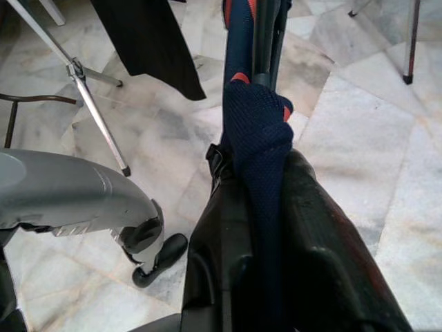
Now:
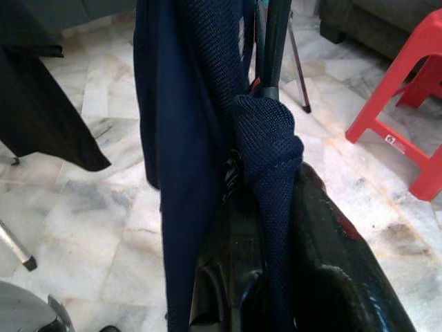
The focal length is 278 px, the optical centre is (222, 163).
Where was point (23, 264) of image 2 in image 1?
[122, 170]
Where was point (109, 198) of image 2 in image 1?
[192, 131]
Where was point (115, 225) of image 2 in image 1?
[194, 156]
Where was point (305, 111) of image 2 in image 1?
[405, 81]
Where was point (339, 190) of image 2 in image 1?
[416, 173]
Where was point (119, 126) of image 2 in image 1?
[209, 66]
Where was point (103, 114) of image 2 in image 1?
[196, 51]
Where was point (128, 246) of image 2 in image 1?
[202, 176]
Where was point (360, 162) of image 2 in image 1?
out of view
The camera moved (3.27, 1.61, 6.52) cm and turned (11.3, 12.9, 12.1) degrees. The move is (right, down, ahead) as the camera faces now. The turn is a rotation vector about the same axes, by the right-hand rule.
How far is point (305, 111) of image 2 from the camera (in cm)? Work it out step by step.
In image 1: (405, 81)
Lens distortion: small
Without the rotation = (405, 81) rotated by (-11.3, -12.9, -12.1) degrees = (308, 118)
Disparity in y = 118 - 111 = 7 px, too small to triangulate
Estimated depth ≈ 106.3 cm
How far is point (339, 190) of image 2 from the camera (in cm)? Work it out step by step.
In image 1: (416, 173)
Lens distortion: small
Without the rotation = (416, 173) rotated by (-11.3, -12.9, -12.1) degrees = (340, 193)
Disparity in y = 193 - 190 = 3 px, too small to triangulate
Estimated depth ≈ 86.3 cm
